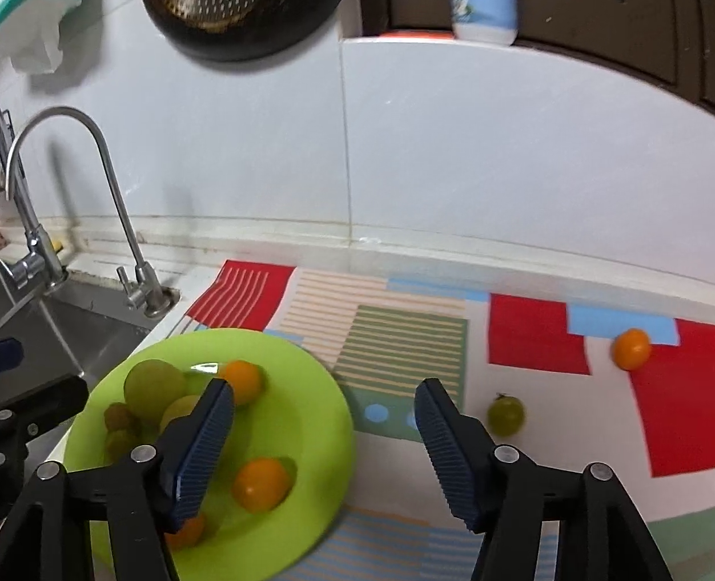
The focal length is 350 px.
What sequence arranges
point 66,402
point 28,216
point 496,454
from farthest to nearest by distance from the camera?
1. point 28,216
2. point 66,402
3. point 496,454

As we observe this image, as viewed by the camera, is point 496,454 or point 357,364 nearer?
point 496,454

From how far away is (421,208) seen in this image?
1.098 feet

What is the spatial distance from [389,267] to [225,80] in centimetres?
26.0

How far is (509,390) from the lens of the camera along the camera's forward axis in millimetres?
262

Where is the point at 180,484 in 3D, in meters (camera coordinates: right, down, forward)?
(-0.040, 0.045, 0.065)

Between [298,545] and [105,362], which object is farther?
[105,362]

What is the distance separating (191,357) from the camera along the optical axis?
0.276m

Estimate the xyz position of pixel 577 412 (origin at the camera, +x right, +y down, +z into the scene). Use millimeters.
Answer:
(183, 99, 235)

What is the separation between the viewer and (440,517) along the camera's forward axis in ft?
0.600

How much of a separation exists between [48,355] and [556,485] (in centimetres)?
50.6

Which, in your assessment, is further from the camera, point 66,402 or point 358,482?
point 358,482

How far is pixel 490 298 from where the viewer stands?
335mm

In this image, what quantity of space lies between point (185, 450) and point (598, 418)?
0.297 metres

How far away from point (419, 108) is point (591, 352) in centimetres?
27.7

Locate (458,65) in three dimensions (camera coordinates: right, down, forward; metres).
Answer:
(0.089, -0.187, 0.244)

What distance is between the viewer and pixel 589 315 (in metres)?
0.308

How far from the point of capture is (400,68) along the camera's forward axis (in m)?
0.257

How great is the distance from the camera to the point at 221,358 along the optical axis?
0.277 metres

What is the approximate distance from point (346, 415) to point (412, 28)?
1.187 feet

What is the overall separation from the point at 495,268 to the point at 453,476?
28.6cm

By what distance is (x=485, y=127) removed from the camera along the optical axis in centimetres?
27.1

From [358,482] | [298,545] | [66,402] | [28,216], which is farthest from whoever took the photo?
[28,216]
